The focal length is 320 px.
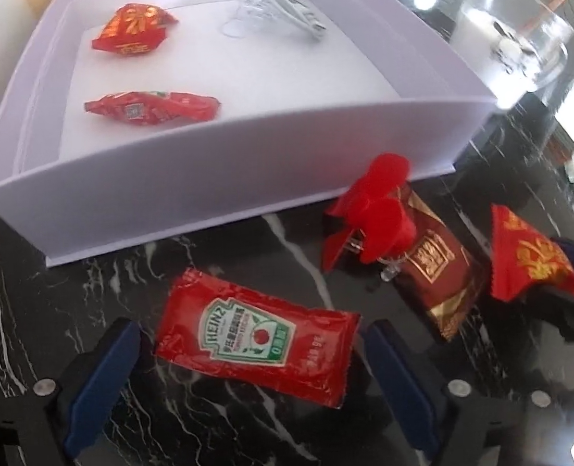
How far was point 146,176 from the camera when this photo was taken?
0.313ft

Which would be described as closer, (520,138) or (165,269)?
(165,269)

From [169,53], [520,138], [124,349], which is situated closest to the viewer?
[124,349]

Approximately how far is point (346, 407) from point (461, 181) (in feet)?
0.470

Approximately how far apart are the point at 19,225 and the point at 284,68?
176 mm

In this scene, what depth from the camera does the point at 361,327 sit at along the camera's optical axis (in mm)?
128

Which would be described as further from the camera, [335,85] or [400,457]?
[335,85]

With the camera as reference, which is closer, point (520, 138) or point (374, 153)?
point (374, 153)

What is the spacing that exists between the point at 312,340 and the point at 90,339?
0.295 feet

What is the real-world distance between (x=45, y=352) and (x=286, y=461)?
0.109 metres

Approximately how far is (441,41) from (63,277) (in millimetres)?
231

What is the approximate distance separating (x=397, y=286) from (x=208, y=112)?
0.123 m

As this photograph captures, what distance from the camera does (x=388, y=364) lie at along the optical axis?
0.092 meters

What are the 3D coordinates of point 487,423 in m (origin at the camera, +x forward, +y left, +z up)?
(0.056, -0.050, -0.045)

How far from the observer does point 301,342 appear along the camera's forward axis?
0.377 ft

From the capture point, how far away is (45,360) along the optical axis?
0.324ft

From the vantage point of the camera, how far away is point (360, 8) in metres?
0.194

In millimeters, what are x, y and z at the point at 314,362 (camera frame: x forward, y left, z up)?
(113, -11, -49)

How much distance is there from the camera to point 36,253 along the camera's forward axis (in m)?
0.118

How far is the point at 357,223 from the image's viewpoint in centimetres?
12.0

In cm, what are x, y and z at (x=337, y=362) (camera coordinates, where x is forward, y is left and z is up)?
(11.4, -2.0, -4.9)

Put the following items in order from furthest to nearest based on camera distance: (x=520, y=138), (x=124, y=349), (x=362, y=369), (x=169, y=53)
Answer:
(x=520, y=138) > (x=169, y=53) > (x=362, y=369) > (x=124, y=349)

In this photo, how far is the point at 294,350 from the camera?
114mm
